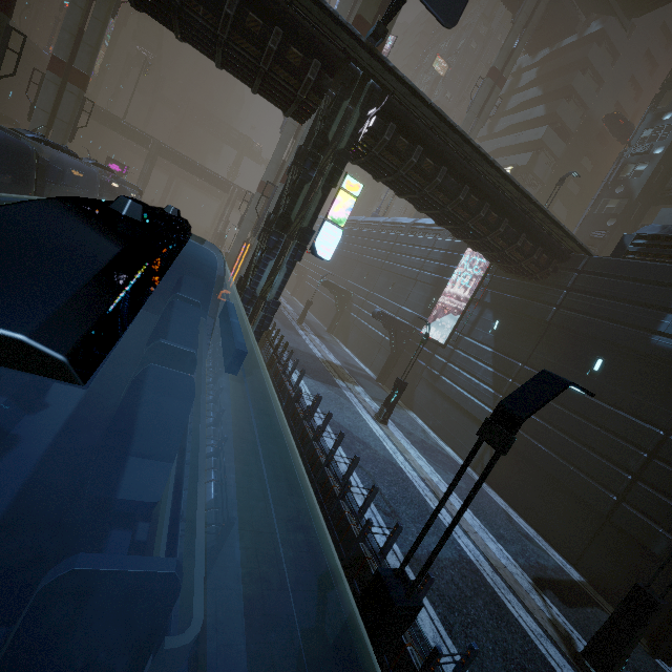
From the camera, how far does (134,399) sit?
2.43 m

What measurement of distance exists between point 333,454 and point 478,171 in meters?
12.2

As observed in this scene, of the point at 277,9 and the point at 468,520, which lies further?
the point at 468,520

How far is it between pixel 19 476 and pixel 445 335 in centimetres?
2181

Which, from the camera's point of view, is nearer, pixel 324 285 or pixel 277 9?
pixel 277 9

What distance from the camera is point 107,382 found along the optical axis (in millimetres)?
3982

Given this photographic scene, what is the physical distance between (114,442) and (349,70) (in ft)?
43.4

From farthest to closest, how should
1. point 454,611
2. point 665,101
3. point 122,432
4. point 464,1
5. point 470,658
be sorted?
point 665,101 → point 464,1 → point 454,611 → point 470,658 → point 122,432

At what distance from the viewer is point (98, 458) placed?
2.31m

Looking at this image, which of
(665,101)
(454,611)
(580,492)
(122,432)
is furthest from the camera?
(665,101)

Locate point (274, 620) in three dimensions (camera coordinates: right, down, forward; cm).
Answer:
(-103, 474, 561)

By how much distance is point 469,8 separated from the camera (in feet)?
225

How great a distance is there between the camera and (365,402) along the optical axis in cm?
1920

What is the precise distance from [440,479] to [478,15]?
258 ft

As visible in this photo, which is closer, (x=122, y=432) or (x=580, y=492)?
(x=122, y=432)

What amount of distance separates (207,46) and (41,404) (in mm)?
12539

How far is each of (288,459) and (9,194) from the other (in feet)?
46.8

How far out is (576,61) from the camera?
3666cm

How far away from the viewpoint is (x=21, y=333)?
2.43 ft

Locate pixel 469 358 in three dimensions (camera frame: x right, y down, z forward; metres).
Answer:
(7.86, 1.33, 19.73)

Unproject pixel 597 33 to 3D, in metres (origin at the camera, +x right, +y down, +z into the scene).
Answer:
(27.97, -32.34, 35.88)

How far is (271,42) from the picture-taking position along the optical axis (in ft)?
32.5

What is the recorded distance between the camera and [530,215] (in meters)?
15.6
